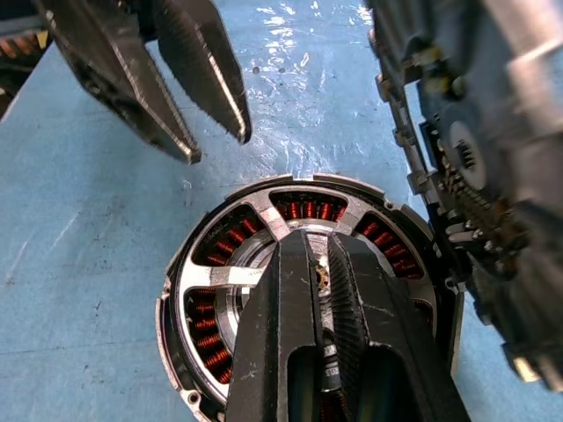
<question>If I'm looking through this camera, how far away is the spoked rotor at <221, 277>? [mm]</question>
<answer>I'd estimate 110 millimetres.</answer>
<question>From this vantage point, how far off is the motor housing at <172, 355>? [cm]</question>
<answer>10.2 centimetres from the camera.</answer>
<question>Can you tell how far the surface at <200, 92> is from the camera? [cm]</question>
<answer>Approximately 10.0 centimetres.</answer>
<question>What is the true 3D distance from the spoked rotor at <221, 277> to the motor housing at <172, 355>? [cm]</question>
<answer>About 2.7 centimetres, straight-line.</answer>
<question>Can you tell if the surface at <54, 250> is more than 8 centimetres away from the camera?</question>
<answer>yes</answer>
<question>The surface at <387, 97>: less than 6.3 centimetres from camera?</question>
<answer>no</answer>
